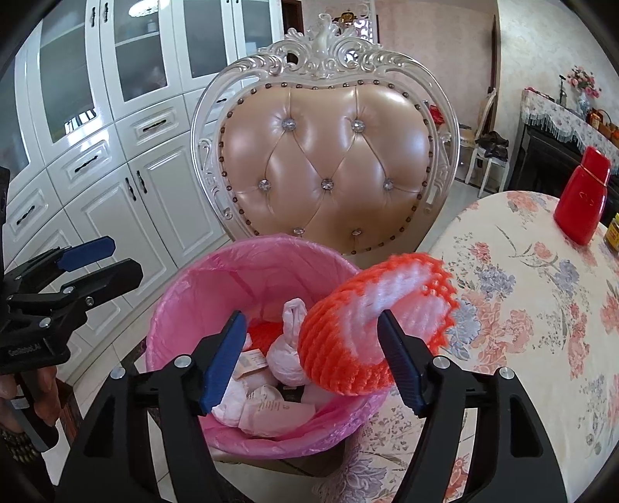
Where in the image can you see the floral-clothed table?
(522, 310)

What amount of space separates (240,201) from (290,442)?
1.479ft

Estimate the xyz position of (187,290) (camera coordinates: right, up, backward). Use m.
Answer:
(-0.146, -0.042, -0.255)

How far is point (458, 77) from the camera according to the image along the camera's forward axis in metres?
2.247

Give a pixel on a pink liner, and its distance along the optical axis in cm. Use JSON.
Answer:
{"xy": [174, 294], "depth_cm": 24.1}

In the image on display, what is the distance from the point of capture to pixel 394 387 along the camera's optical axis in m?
0.187

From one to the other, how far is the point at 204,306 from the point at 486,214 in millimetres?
517

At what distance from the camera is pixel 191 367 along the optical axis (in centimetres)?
6.8

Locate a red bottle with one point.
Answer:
[582, 197]

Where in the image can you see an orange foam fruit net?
(341,348)

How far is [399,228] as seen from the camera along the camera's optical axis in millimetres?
503

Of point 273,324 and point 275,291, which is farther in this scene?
point 273,324

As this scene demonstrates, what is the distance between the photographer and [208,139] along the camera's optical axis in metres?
0.400

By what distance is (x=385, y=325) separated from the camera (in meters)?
0.105

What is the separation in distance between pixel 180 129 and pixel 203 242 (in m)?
0.705

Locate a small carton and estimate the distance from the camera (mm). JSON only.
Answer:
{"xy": [252, 362], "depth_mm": 299}

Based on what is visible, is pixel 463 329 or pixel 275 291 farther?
pixel 275 291

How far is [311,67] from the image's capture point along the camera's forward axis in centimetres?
34.9

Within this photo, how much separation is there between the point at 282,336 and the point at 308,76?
0.454 m

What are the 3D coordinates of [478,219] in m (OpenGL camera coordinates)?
(0.312, 0.067, -0.361)

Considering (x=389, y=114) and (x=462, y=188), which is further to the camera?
(x=462, y=188)

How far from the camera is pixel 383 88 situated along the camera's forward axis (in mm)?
355
